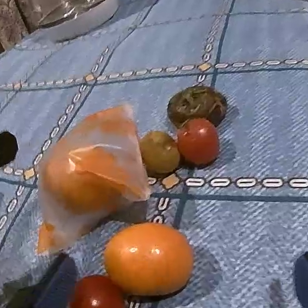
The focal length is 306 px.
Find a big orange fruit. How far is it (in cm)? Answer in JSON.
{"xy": [149, 259], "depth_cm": 12.8}
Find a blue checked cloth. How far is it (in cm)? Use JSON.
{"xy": [261, 296], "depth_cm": 13.3}
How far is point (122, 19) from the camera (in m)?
0.42
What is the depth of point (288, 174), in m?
0.17
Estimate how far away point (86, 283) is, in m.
0.13
